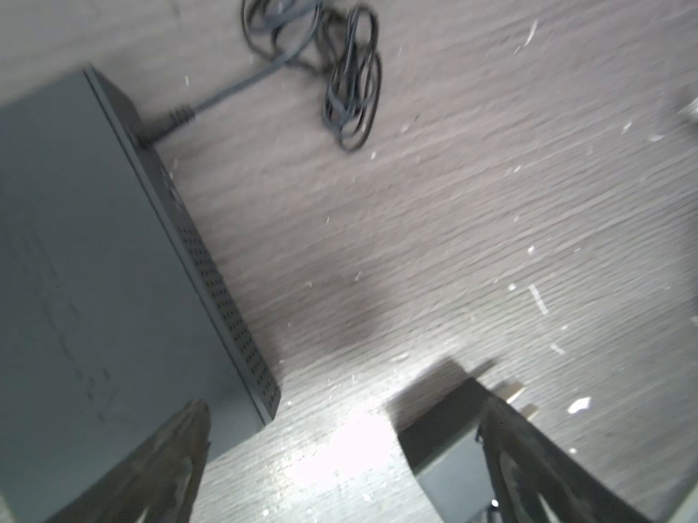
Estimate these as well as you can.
Find the distance between pixel 607,85 and the camera. I need it in cm. A rough figure will do. Format: JSON
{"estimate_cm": 16}
Find the distance between pixel 502,139 and the camera. I need it in cm. A rough figure will do. Format: JSON
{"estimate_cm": 16}
Find the distance between pixel 292,197 and the camera. I need it in cm. A rough figure will do. Format: JSON
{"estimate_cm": 15}
